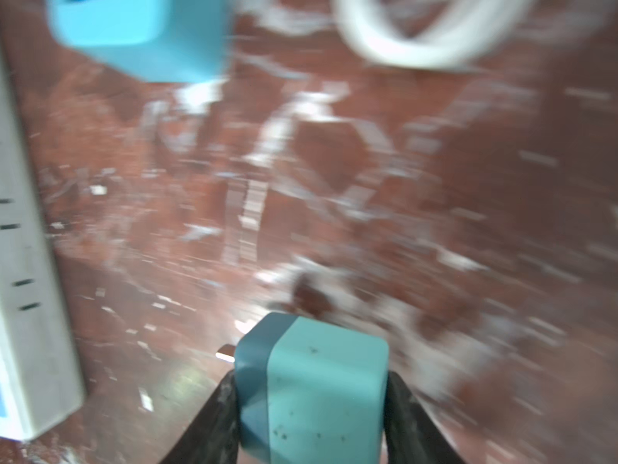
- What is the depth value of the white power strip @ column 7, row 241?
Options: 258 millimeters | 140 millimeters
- 140 millimeters
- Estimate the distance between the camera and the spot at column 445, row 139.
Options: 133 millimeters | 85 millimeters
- 85 millimeters
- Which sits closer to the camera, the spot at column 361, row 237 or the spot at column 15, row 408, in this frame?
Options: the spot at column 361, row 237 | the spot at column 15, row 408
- the spot at column 361, row 237
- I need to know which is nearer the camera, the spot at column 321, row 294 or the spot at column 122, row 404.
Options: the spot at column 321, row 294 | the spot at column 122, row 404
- the spot at column 321, row 294
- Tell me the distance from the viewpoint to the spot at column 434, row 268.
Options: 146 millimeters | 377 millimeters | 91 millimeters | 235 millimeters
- 91 millimeters
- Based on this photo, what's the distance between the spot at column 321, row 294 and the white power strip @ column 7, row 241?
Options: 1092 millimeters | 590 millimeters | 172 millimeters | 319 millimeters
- 172 millimeters
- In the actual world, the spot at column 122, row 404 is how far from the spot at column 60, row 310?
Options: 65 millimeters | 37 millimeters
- 65 millimeters
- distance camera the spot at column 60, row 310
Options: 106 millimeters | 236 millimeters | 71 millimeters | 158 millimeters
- 158 millimeters
